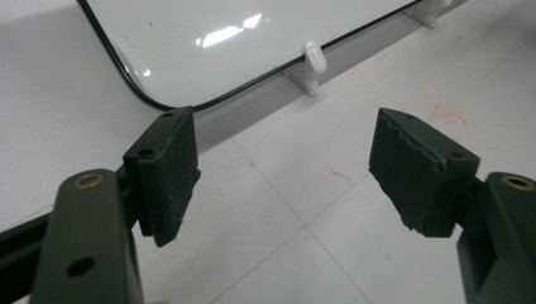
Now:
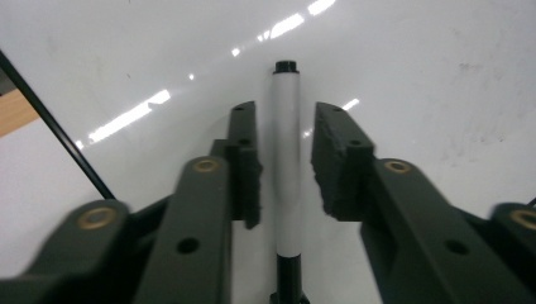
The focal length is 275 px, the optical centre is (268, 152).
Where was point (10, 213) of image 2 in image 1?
out of view
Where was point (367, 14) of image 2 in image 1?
out of view
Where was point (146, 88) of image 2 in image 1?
out of view
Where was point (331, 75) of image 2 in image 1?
out of view
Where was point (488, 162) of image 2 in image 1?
out of view
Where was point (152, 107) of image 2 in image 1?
out of view
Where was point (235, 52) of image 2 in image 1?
out of view
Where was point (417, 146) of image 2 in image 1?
out of view
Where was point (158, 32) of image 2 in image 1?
out of view
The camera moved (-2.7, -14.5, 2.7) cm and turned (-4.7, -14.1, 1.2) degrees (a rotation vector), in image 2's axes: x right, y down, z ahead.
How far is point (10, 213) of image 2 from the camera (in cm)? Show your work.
Same point in image 1: out of view, so can't triangulate
Estimated depth ~ 23.0 cm
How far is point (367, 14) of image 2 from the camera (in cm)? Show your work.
Same point in image 1: out of view, so can't triangulate
Estimated depth ~ 11.6 cm
